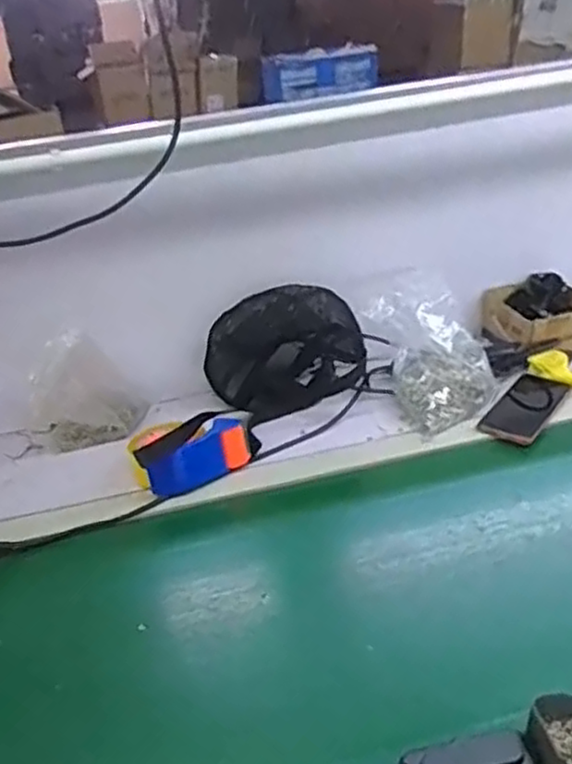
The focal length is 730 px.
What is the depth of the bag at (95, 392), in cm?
105.0
